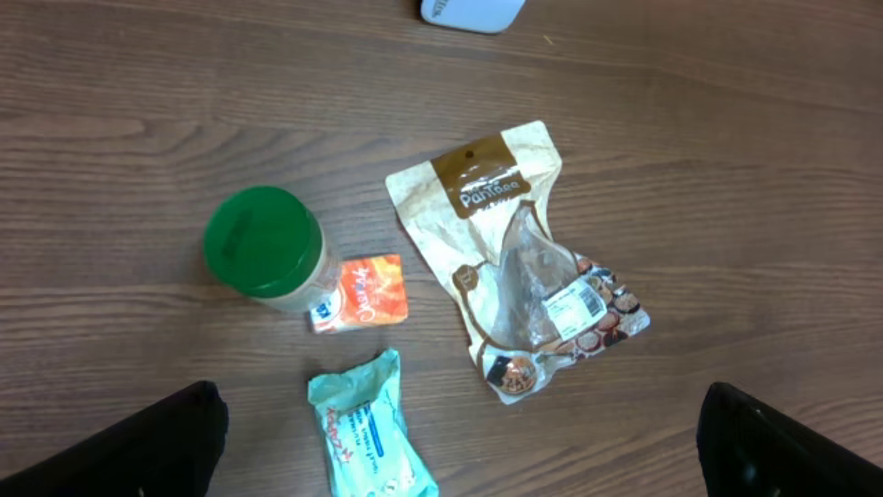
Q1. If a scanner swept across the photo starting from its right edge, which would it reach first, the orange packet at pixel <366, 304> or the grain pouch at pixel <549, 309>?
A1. the grain pouch

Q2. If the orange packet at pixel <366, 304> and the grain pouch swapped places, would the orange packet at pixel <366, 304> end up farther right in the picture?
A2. yes

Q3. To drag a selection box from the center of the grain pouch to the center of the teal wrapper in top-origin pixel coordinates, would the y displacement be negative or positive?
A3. positive

